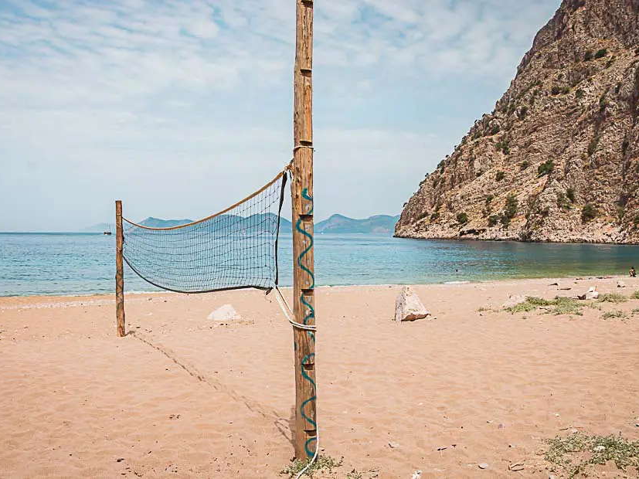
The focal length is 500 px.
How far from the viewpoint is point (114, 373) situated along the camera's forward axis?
6.70 meters

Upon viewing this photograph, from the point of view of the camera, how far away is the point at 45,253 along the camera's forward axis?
51.0 metres

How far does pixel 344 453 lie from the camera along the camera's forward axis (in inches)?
170

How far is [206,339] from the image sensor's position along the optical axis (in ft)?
29.4

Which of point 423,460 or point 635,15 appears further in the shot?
point 635,15

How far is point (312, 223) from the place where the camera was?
12.6ft

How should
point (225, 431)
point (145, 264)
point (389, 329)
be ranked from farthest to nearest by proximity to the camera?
1. point (145, 264)
2. point (389, 329)
3. point (225, 431)

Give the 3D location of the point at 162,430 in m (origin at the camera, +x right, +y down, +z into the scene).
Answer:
(-1.51, 1.85, 4.83)

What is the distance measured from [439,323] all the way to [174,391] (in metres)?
5.71

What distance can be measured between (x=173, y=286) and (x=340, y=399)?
15.7 meters

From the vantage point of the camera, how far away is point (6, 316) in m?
13.6

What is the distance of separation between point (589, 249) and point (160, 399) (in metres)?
50.5

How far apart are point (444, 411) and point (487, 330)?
4.19m

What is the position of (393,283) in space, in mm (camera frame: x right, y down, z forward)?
(3702, 2179, 25036)

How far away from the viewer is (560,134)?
72127mm

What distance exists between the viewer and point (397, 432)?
15.4 ft

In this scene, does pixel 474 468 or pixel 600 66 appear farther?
pixel 600 66

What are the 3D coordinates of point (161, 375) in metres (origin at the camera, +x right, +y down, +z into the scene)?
(-2.10, 1.81, 6.66)

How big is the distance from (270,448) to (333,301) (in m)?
11.3

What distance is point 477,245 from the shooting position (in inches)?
2408

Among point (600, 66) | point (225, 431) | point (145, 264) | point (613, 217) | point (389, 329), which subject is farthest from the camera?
point (600, 66)

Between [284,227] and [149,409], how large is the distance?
133ft

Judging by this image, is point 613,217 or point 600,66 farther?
point 600,66
